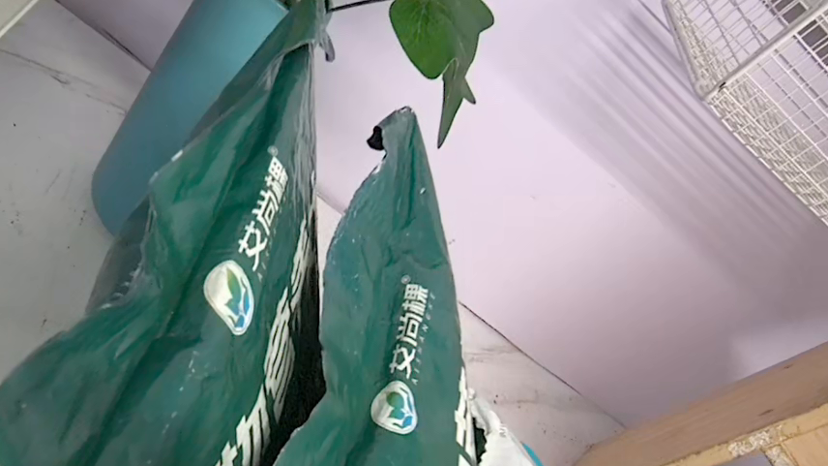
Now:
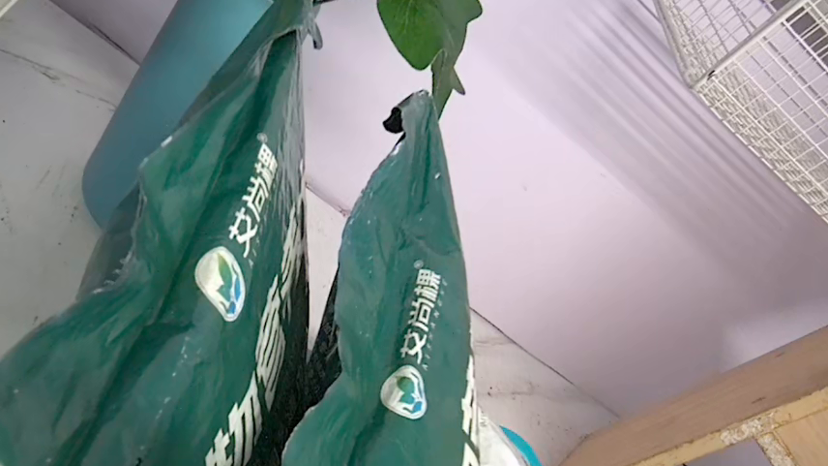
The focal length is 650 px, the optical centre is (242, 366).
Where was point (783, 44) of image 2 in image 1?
[794, 56]
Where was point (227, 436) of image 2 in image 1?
[235, 449]
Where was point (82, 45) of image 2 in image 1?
[93, 50]
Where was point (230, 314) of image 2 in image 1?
[239, 328]
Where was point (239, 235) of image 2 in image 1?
[248, 249]
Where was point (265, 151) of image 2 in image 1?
[275, 164]
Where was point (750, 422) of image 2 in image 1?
[758, 434]
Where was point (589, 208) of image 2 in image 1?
[597, 218]
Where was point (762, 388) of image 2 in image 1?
[771, 400]
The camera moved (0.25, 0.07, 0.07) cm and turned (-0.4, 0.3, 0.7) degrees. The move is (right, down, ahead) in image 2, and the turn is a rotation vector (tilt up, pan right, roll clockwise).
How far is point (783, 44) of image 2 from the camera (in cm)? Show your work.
Same point in image 1: (794, 56)
Lens distortion: small, but non-square pixels can throw off triangulation
Depth by eye ~ 50.3 cm
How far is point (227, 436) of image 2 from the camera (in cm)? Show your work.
Same point in image 1: (235, 449)
Lens distortion: small
Without the rotation = (235, 449) rotated by (0.4, -0.3, -0.7) degrees = (233, 444)
Disparity in y = 444 - 436 = 8 px, too small to triangulate
Depth by eye ~ 16.9 cm
